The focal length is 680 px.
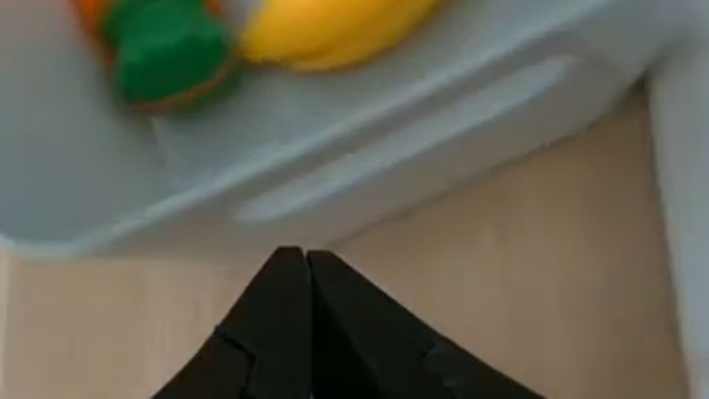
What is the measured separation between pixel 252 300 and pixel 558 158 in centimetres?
9.9

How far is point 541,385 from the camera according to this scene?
0.508 ft

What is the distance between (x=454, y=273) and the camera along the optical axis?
0.163 meters

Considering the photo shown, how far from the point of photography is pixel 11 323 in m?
0.190

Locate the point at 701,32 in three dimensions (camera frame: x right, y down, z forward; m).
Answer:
(0.067, -0.033, 0.142)

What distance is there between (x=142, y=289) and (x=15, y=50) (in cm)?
7.3

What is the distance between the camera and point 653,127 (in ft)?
0.484

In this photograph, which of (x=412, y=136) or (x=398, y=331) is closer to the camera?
(x=398, y=331)

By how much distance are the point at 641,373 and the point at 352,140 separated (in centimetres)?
8.4

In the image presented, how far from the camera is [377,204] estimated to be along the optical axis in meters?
0.151

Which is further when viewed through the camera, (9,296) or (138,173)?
(9,296)

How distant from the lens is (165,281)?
7.13 inches

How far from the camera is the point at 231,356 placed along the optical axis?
0.229ft

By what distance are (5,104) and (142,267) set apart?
0.065 metres

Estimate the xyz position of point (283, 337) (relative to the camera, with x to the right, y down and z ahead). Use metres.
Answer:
(-0.008, 0.015, 0.075)

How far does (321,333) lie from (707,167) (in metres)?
0.092

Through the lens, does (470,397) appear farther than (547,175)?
No

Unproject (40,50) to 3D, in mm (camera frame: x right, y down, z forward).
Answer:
(-76, -36, 152)

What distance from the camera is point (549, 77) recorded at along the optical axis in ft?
0.400

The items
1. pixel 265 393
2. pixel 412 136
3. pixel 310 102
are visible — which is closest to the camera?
pixel 265 393

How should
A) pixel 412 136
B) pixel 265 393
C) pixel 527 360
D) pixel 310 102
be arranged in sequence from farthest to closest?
pixel 310 102, pixel 527 360, pixel 412 136, pixel 265 393

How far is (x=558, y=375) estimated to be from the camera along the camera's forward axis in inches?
6.08

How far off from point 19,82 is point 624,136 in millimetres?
136
